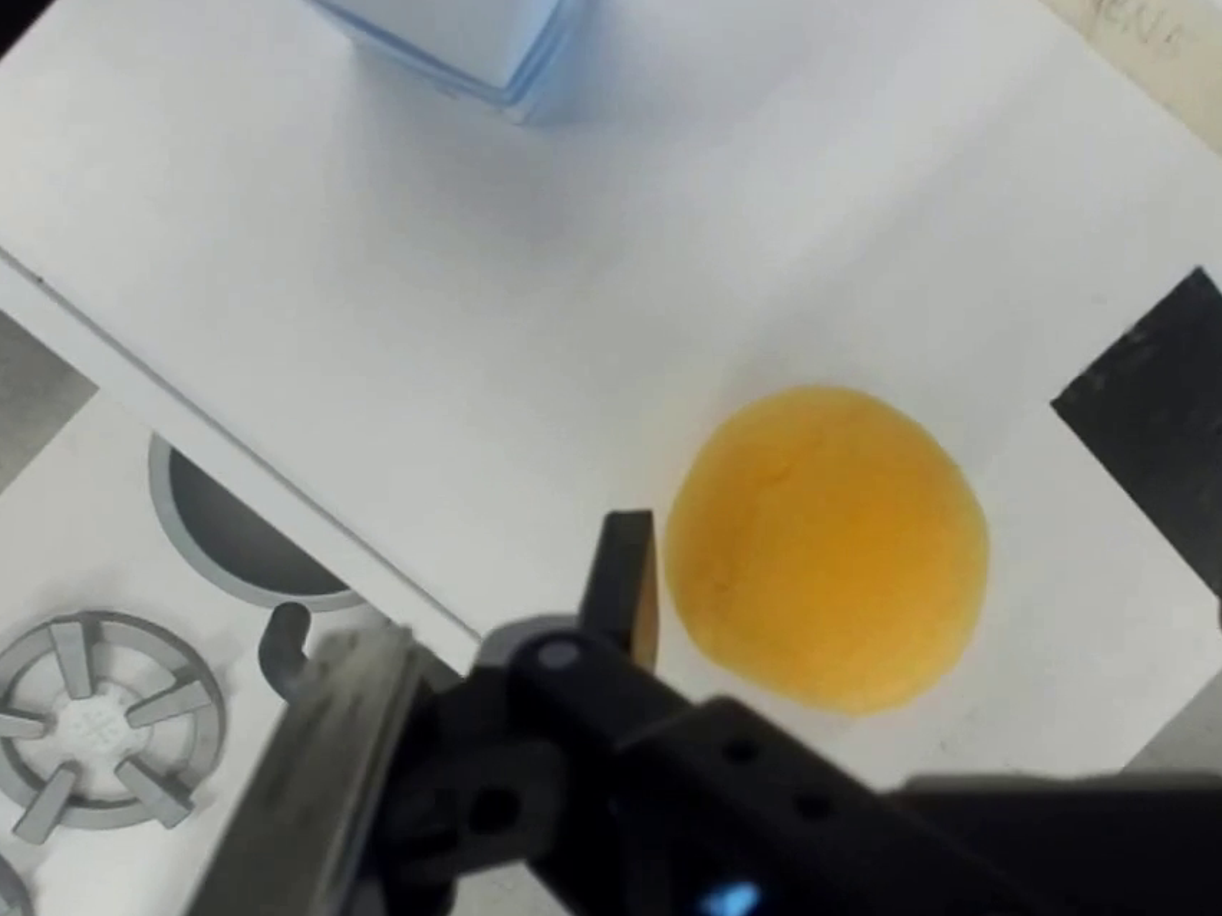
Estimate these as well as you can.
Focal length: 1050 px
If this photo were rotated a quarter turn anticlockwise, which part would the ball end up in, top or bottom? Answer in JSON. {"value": "top"}
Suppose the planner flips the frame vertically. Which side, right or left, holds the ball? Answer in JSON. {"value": "right"}
